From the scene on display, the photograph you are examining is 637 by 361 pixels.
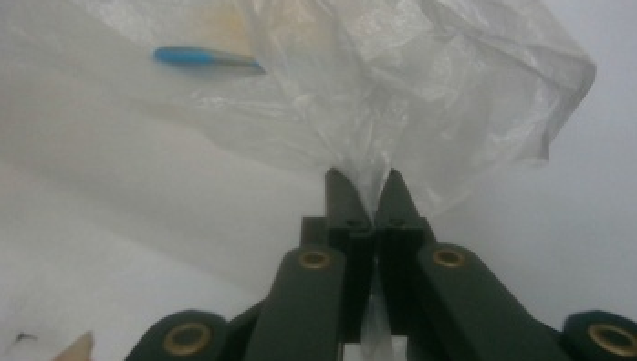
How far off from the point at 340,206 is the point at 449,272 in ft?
0.10

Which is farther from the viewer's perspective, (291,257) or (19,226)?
(19,226)

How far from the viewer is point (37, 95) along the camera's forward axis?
0.879 ft

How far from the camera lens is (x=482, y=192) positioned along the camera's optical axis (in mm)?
201

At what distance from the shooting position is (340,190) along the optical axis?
9.7 centimetres

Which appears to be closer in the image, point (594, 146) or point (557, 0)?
point (594, 146)

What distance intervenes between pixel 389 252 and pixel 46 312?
0.18m

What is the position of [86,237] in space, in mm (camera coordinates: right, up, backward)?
(-118, -29, -204)

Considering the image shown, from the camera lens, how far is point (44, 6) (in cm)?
21.2

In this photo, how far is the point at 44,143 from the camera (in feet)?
0.80

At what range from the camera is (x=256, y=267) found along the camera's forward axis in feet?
0.61

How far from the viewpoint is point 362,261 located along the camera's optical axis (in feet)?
0.27

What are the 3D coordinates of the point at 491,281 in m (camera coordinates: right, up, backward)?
(0.028, -0.016, -0.064)

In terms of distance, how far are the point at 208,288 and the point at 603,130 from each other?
0.748 feet

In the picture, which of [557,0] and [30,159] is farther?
[557,0]

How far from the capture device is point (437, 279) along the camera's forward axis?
0.06m

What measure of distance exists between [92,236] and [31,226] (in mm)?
36

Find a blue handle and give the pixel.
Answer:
[203,59]
